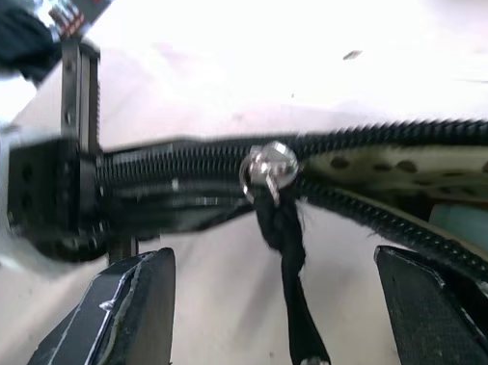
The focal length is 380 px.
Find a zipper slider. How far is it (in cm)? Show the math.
Location: (269, 166)
Edges: (249, 200), (284, 145)
Apparent size = √((284 − 249)² + (200 − 145)²) = 65 px
Actual size ≈ 1.6 cm
Depth = focal length × actual size / apparent size = 380 × 1.6 / 65 = 9.4 cm
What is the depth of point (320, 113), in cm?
23.5
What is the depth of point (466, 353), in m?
0.06
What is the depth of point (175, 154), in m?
0.11
